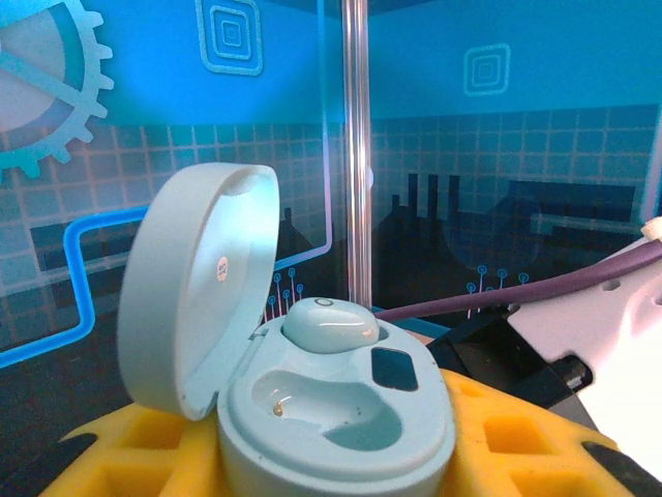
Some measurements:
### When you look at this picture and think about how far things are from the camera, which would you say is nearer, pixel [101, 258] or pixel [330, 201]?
pixel [101, 258]

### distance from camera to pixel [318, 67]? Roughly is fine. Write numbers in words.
seventy-five centimetres

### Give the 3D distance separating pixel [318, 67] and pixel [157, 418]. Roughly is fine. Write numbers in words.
seventy-eight centimetres

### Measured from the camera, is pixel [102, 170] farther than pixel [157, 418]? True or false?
true

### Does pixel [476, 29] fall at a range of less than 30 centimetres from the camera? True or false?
false

